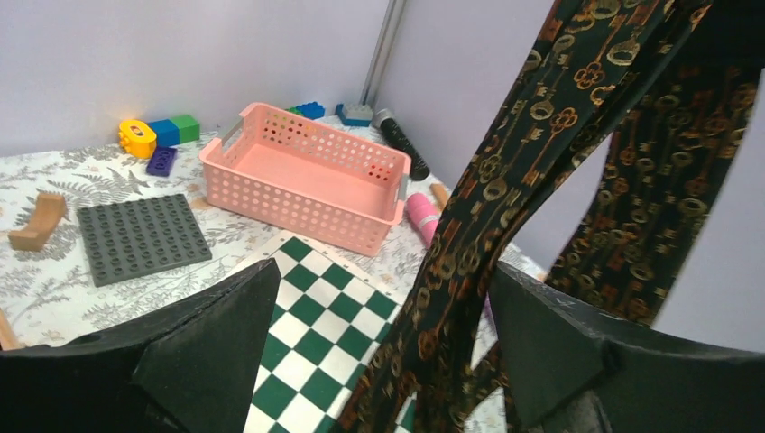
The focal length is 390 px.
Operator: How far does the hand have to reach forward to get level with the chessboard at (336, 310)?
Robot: About 0.157 m.
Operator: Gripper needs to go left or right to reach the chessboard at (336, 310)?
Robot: Left.
